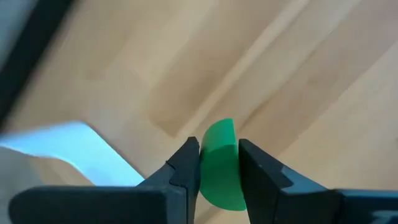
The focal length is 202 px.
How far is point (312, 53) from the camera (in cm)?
17.9
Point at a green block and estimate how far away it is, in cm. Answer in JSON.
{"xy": [219, 140], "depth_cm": 10.0}
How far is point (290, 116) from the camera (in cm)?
19.2
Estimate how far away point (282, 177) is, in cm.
6.5
